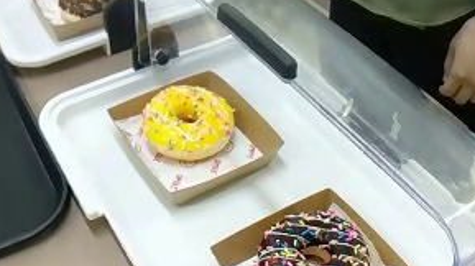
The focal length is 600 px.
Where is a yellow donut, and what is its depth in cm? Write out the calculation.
Position in the image: (188, 122)
Edge pixels: (143, 123), (234, 123)
Apparent size = 234 − 143 = 91 px
True size ≈ 9.1 cm
Depth = focal length × true size ÷ apparent size = 600 × 9.1 ÷ 91 = 60.0 cm
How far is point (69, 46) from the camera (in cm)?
73.9
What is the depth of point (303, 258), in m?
0.461
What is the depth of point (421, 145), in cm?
36.9
